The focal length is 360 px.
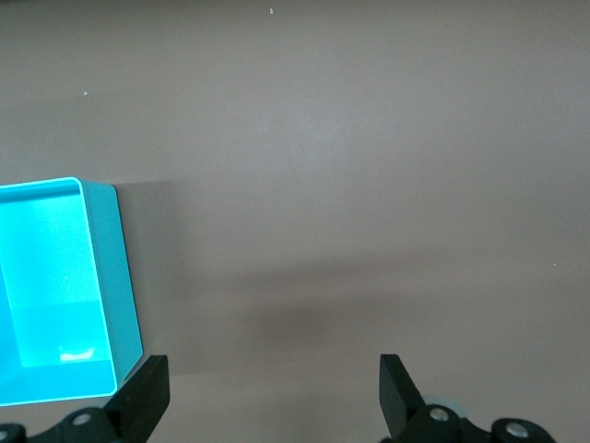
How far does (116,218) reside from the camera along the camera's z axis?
0.579m

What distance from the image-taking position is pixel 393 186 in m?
0.572

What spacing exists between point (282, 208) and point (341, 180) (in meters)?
0.105

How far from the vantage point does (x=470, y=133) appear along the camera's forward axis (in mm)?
558

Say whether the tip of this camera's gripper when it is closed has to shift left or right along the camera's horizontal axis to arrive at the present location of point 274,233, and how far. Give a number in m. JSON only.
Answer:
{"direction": "left", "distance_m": 0.028}

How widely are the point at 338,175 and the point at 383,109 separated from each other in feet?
0.406

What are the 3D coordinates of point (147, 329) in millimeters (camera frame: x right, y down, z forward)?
(-261, 181, 618)

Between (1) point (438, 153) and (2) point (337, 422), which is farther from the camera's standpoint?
(2) point (337, 422)

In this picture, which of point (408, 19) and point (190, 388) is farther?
point (190, 388)

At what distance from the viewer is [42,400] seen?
0.530 meters

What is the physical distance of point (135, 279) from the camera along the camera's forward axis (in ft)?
1.994

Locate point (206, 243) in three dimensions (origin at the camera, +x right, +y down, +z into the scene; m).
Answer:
(-0.151, 0.029, 0.595)

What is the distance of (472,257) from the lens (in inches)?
22.89

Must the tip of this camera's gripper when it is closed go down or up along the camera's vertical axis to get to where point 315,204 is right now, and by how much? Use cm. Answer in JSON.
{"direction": "up", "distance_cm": 9.6}

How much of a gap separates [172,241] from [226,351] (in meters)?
0.210

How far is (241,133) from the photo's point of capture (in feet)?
1.874

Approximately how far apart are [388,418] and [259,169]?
18.97 inches

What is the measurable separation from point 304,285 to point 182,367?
26.2cm

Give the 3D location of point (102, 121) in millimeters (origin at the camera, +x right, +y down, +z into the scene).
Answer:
(-318, -170, 578)

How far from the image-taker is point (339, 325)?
604mm

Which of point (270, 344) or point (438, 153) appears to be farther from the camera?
point (270, 344)

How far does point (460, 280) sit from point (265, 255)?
32.5 cm

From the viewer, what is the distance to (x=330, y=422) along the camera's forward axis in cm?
62.6

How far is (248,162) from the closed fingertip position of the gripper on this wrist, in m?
0.449

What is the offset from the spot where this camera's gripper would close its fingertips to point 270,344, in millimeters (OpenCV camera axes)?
(-36, 142, 449)
